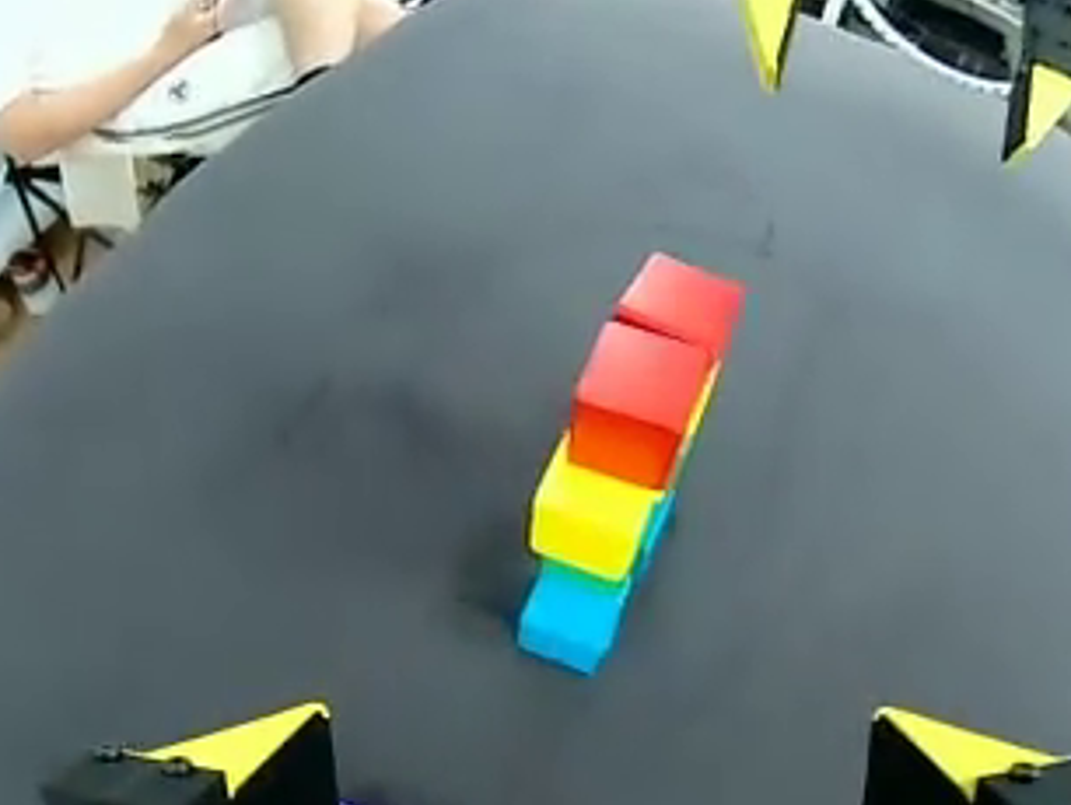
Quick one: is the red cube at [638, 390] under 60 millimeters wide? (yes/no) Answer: Yes.
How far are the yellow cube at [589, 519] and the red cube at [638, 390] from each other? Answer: 39 millimeters.
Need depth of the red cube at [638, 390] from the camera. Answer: 194 millimeters.
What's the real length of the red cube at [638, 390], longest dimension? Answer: 41 millimeters.
